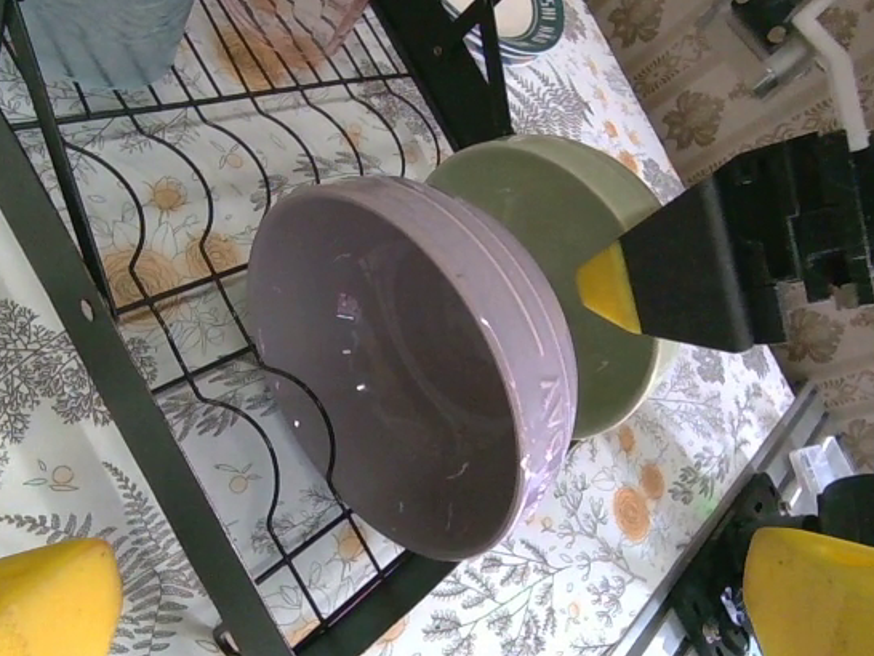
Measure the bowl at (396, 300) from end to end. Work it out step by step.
Actual size ≈ 12.9 cm
Opposite edges: (326, 185), (512, 525)
Size in the image = √((512 - 326)² + (525 - 185)²) = 388 px
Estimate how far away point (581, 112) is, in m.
0.608
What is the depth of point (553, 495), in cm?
40.8
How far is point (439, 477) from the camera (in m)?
0.267
